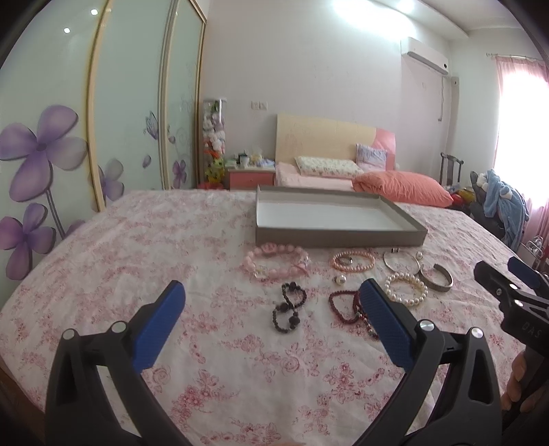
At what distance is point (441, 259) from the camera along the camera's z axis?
0.30 metres

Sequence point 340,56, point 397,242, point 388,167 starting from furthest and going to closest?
point 388,167
point 340,56
point 397,242

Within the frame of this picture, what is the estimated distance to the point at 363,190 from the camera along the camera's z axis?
1.52 meters

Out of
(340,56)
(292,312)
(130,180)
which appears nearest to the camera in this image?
(292,312)

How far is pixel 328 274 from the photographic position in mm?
266

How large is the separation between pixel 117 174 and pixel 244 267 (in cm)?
103.3

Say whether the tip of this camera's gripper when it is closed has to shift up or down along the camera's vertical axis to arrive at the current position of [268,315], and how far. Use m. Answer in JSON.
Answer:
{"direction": "down", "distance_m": 0.059}

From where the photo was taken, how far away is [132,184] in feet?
3.37

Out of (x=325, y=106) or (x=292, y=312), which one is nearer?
(x=292, y=312)

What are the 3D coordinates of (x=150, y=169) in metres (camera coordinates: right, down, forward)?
(-0.843, -0.370, 1.227)

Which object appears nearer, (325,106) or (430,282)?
(430,282)

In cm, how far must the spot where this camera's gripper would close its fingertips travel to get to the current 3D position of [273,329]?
8.7

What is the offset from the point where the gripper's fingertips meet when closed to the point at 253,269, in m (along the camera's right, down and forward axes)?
(-0.025, 0.023, 0.129)

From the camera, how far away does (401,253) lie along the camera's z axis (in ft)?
1.03

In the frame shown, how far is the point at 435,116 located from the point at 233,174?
2902 millimetres

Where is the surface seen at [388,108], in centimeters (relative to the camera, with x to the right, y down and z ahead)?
(141.3, -141.9, 202.9)

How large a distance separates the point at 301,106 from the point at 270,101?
336mm

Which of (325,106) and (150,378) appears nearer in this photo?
(150,378)

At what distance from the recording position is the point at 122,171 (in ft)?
2.99

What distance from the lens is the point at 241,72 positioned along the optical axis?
1.83m

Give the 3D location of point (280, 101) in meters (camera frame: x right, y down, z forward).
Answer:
(0.069, -1.315, 2.001)

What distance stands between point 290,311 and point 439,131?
338.6 centimetres

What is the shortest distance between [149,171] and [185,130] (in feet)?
2.49

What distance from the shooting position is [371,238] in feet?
1.04

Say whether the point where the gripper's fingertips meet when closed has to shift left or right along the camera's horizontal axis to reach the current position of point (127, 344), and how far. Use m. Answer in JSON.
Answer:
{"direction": "left", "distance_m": 0.053}

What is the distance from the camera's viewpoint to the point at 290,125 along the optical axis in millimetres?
2067

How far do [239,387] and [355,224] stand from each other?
35.8 cm
